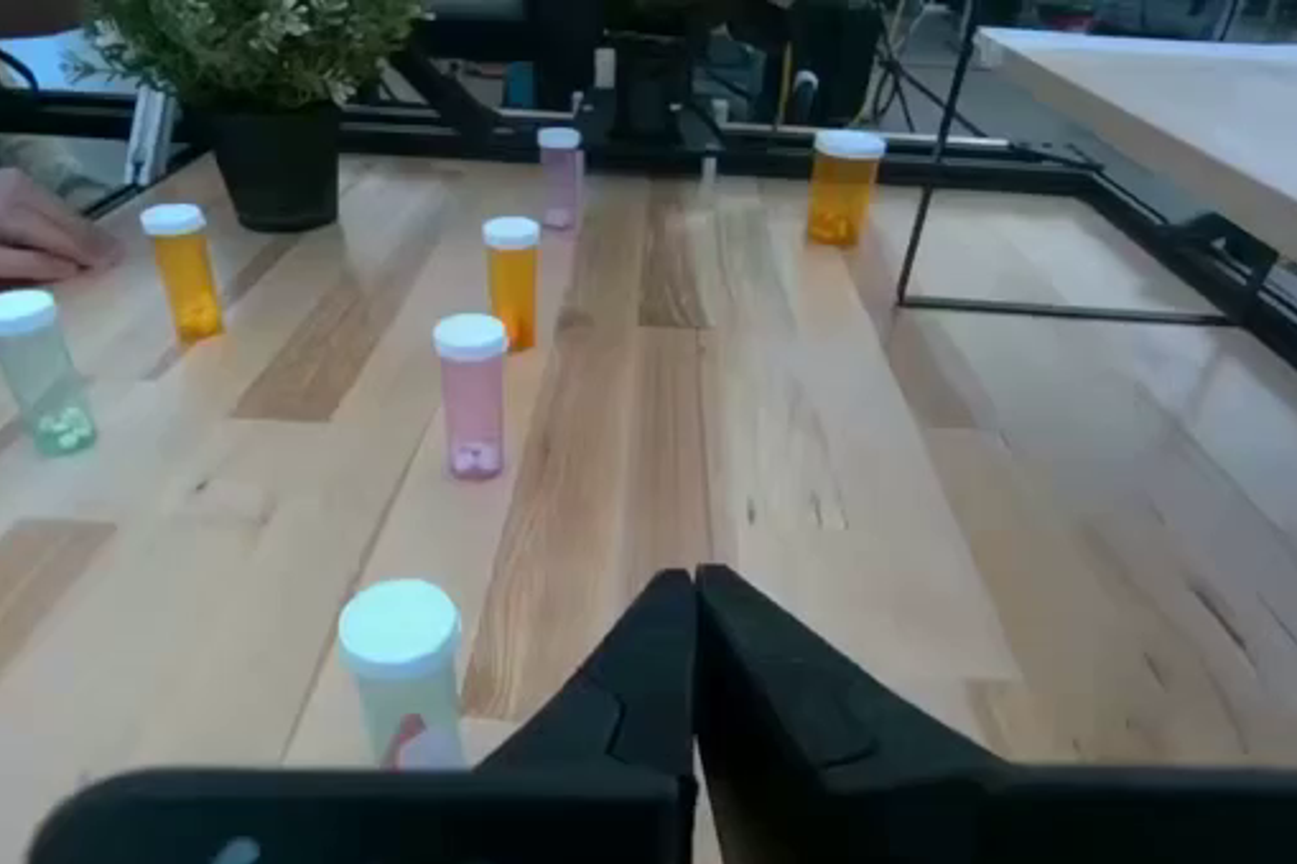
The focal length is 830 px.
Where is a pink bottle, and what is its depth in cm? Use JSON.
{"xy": [470, 335], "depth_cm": 30.1}
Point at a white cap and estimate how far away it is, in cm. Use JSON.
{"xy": [396, 625], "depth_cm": 18.5}
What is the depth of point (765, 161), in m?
0.68
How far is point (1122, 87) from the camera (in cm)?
30.4
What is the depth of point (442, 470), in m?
0.34
